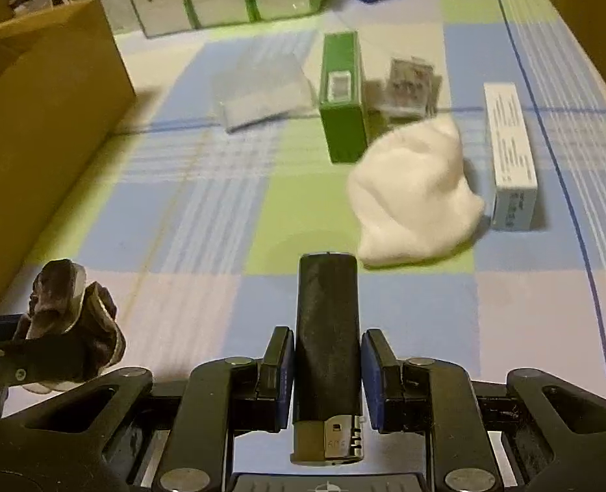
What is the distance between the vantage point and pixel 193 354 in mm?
287

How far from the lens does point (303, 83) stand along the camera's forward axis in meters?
0.460

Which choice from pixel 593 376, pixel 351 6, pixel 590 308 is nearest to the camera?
pixel 593 376

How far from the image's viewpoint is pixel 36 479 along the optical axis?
5.3 centimetres

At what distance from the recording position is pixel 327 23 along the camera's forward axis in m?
0.547

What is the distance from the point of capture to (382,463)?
0.219 metres

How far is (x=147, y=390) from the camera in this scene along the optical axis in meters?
0.090

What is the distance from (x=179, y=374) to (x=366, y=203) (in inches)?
6.18

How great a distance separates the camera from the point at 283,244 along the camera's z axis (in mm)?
335

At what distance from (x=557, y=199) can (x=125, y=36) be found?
622 mm

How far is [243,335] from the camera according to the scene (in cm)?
29.1

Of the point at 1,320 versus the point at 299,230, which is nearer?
the point at 1,320

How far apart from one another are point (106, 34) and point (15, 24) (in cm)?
13.5

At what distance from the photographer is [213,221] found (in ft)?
1.189

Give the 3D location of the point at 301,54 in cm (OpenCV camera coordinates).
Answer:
(-0.3, -21.0, 50.7)

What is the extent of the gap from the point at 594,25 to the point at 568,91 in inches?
19.95

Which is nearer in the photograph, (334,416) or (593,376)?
(334,416)

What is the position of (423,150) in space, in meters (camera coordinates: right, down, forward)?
(0.078, -0.062, 0.306)

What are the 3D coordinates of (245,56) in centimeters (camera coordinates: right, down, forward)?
(-6.7, -21.7, 52.8)

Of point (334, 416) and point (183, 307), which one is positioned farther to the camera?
point (183, 307)

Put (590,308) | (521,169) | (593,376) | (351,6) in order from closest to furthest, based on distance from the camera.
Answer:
(593,376) → (590,308) → (521,169) → (351,6)

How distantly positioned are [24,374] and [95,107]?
34.7 cm

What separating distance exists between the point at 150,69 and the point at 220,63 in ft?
0.329
